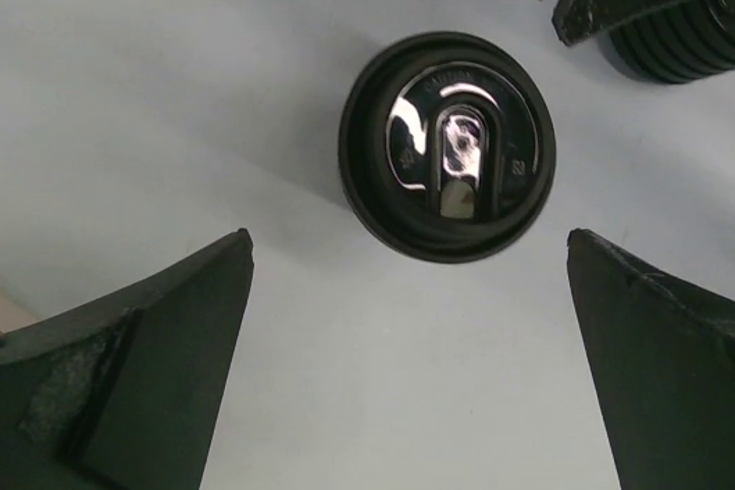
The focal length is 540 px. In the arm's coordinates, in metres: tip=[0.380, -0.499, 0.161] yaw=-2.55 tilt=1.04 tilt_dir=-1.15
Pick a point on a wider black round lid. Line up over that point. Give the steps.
Wider black round lid: pixel (446, 153)
Going straight down, the gripper lands at: (373, 242)
Offset right in the image ~ 0.025 m
Offset up in the image ~ 0.032 m
Image right, in the arm's axes = (cos(yaw), sin(yaw)) = (cos(-2.55), sin(-2.55)) = (-0.830, -0.558)
Image up, in the arm's axes = (-sin(yaw), cos(yaw)) = (0.558, -0.830)
Move = offset right * image right + offset up * image up = 0.025 * (-0.830, -0.558) + 0.032 * (0.558, -0.830) = (-0.003, -0.041) m
Goal = tip + move = (0.380, -0.499) + (-0.003, -0.041) = (0.377, -0.540) m
Distance to move = sqrt((-0.003)**2 + (-0.041)**2) = 0.041 m
Lined up before moving (within 0.02 m)? 0.041 >= 0.02, so no
